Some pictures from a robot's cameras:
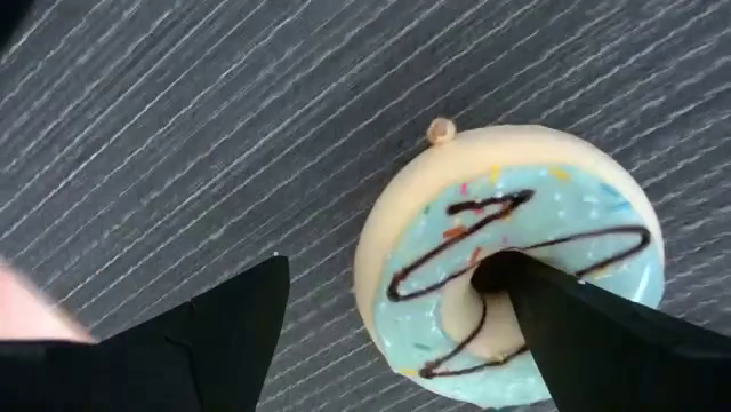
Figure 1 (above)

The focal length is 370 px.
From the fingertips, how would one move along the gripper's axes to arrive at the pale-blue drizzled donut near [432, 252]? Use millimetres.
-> Right: 6mm / up: 14mm / back: 14mm
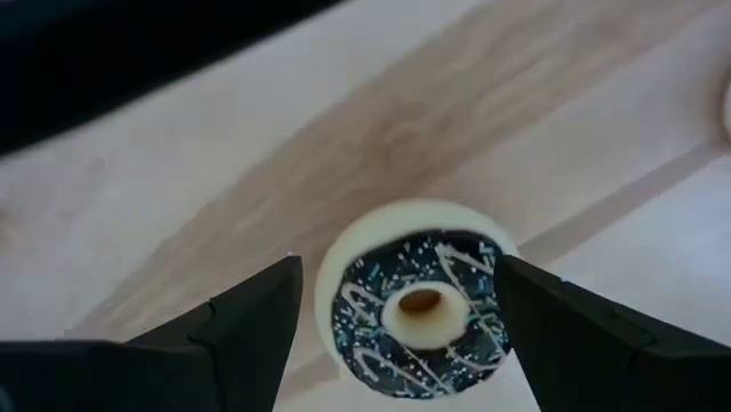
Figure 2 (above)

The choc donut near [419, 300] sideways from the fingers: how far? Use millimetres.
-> Right: 9mm
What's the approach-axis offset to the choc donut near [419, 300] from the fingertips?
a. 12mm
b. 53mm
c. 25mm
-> c.
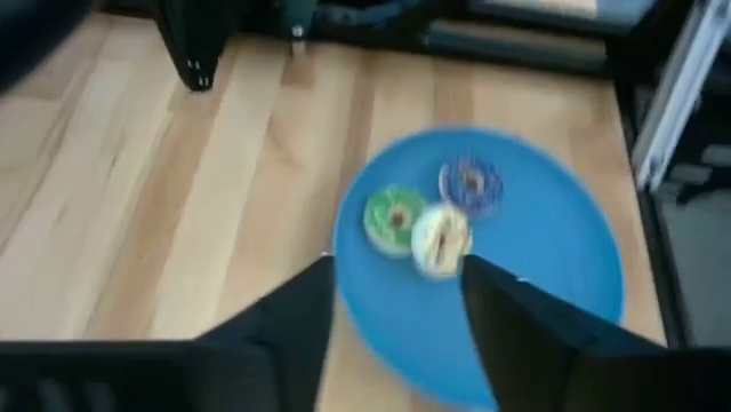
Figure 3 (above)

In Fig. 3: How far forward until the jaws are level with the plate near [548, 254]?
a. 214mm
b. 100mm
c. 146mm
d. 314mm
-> c.
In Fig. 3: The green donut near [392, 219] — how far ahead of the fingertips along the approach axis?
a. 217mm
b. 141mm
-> b.
